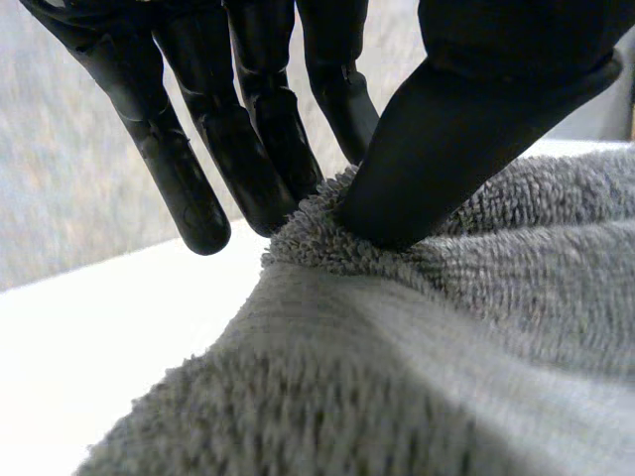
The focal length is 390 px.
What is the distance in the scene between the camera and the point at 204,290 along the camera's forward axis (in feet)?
1.519

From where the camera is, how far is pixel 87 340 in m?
0.402

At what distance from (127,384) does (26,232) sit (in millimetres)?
376

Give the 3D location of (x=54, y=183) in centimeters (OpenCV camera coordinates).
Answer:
(-38.4, -8.3, 56.0)

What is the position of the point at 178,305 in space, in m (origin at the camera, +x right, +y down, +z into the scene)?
(-0.158, 0.073, 0.438)

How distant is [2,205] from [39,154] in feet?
0.287

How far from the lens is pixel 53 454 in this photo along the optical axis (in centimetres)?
26.6

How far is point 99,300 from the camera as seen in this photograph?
0.487 meters

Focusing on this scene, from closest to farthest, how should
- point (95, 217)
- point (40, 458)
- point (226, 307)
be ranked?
point (40, 458)
point (226, 307)
point (95, 217)

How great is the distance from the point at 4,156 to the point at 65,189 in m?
0.081

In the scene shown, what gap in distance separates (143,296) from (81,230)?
204 millimetres

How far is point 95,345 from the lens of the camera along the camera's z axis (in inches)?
15.40

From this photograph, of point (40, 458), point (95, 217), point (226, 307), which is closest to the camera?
point (40, 458)

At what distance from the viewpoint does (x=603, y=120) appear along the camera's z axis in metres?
1.031

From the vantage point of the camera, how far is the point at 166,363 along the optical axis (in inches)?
13.42

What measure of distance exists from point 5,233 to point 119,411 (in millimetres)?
412

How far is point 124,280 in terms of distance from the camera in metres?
0.532

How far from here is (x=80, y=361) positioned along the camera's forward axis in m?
0.370

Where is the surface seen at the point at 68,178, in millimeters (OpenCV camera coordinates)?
(-366, -92, 567)

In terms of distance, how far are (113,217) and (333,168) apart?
1.303ft

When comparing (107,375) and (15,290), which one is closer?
(107,375)

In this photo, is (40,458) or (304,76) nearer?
(40,458)

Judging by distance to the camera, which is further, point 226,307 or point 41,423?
point 226,307
